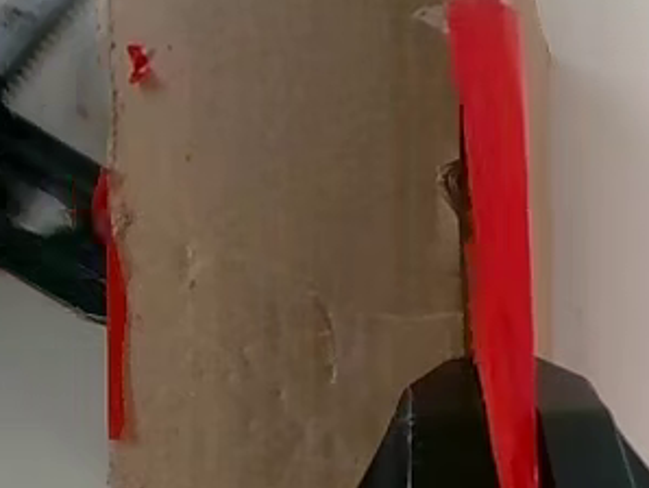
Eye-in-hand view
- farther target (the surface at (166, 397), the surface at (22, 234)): surface at (22, 234)
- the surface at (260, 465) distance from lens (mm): 108
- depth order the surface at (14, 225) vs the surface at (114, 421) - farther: surface at (14, 225)
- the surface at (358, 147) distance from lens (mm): 104
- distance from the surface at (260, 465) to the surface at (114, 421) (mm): 20
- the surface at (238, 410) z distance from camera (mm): 109
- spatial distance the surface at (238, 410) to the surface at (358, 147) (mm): 36
